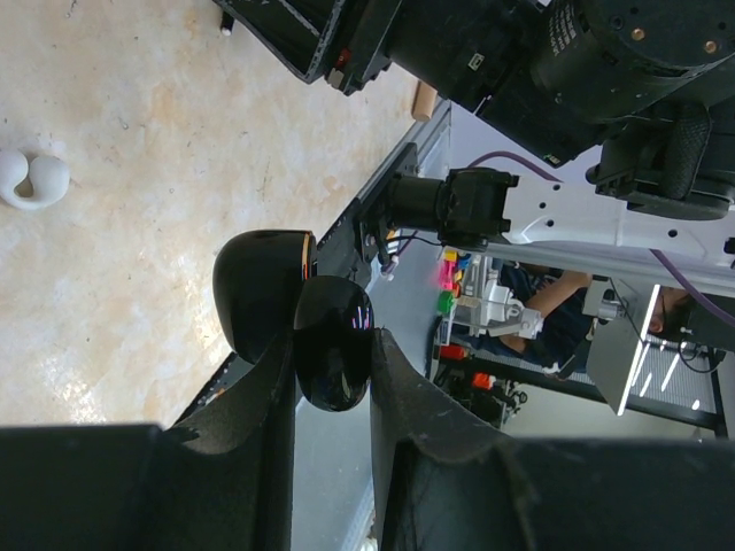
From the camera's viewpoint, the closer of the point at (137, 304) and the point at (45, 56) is the point at (45, 56).
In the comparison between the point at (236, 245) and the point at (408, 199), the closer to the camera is the point at (236, 245).
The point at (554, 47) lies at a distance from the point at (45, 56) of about 0.198 m.
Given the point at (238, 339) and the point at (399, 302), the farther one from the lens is the point at (399, 302).
